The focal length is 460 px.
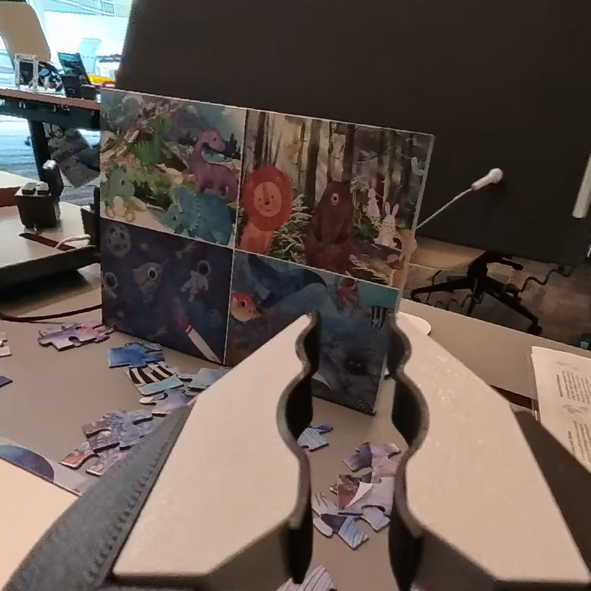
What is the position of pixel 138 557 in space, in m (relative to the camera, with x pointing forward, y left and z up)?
(0.064, 0.022, -0.038)

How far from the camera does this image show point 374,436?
34.9 centimetres

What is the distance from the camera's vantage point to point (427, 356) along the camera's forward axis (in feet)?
0.348

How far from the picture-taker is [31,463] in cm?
31.5

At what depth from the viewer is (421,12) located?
14.98 inches

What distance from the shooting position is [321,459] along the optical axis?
1.059 feet

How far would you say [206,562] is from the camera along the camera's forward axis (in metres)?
0.062

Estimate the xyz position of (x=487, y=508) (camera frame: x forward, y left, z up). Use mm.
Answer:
(65, -31, -34)

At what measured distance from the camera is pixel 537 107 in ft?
1.115

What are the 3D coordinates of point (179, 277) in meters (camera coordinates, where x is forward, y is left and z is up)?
(0.448, 0.102, 0.011)

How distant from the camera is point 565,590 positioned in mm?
53

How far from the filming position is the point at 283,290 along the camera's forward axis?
0.398 metres
